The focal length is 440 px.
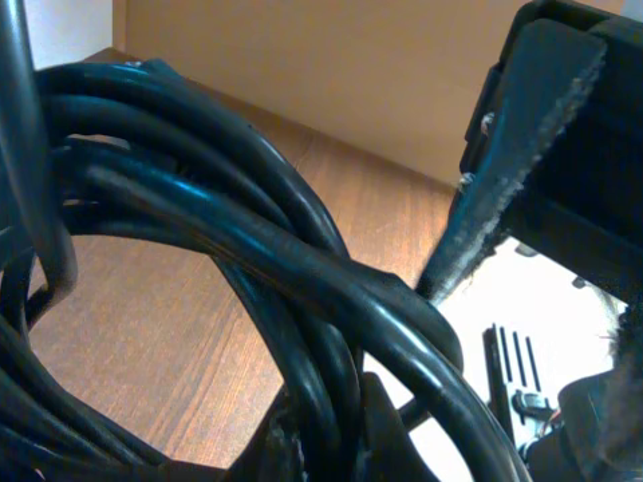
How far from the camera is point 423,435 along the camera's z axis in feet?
1.485

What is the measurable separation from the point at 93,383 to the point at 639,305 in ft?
1.359

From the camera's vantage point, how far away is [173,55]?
82.4cm

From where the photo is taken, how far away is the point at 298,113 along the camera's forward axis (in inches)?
32.96

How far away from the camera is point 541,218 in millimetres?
137

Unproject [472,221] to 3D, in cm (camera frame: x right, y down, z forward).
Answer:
(3.0, -0.4, 8.4)

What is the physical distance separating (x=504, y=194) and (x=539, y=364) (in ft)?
1.855

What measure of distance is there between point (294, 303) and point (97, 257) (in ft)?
1.542

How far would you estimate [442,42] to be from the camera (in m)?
0.704

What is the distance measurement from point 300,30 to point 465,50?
279 mm

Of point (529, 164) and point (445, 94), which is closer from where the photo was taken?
point (529, 164)

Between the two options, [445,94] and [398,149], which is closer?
[445,94]

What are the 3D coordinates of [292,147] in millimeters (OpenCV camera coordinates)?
(-50, -165, 777)

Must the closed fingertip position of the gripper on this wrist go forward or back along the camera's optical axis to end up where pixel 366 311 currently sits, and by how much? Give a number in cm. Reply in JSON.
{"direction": "back", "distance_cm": 2.2}

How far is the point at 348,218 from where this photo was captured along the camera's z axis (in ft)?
2.229

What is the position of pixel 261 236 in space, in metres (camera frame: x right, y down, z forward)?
(-0.010, -0.001, 0.074)

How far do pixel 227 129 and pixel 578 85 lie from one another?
0.078 metres

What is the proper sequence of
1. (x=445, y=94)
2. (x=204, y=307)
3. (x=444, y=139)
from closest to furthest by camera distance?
(x=204, y=307)
(x=445, y=94)
(x=444, y=139)

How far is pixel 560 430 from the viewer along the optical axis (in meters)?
0.394

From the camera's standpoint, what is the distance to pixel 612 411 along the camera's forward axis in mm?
80

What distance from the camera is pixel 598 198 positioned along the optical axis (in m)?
0.123

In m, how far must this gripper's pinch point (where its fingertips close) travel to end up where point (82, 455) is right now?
0.059

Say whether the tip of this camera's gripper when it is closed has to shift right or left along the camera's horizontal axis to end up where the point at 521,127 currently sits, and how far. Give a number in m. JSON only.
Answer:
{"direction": "right", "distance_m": 0.040}

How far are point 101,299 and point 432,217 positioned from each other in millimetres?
529

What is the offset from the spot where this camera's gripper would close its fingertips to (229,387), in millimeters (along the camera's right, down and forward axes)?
(-92, 109, 332)

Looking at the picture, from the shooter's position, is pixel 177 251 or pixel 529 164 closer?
pixel 529 164

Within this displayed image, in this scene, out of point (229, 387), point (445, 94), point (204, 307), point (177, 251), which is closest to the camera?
point (229, 387)
